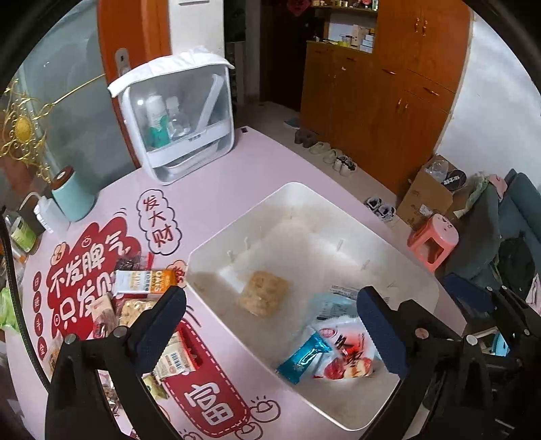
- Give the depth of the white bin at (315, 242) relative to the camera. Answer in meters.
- Around 0.372 m
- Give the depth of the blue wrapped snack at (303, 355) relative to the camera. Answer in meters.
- Around 0.234 m
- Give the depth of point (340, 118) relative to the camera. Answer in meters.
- Around 1.580 m
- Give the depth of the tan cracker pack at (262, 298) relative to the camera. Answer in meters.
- Around 0.282 m
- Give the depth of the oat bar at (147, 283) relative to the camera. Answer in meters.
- Around 0.292 m
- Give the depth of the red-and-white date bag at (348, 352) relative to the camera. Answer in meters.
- Around 0.209 m
